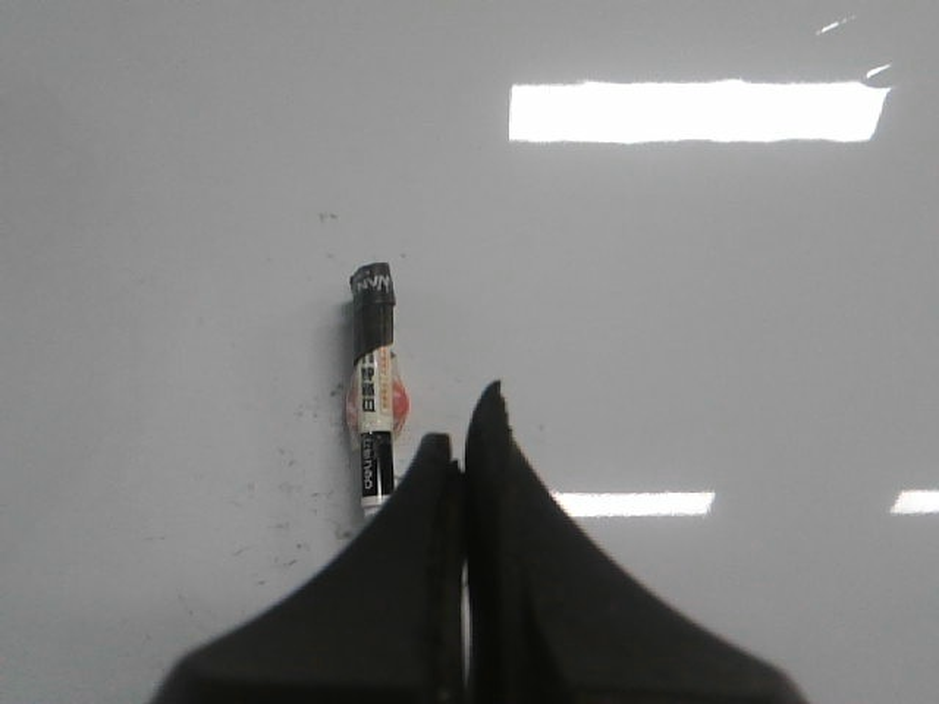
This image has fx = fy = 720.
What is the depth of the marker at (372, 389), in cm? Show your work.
Actual size ≈ 2.6 cm
Edge pixels: (349, 389), (404, 389)
Apparent size = 404 - 349 = 55 px
Distance = focal length * actual size / apparent size = 720 * 2.6 / 55 = 34.0 cm
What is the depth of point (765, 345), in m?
0.374
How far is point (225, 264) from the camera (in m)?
0.370
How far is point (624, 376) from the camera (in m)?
0.365
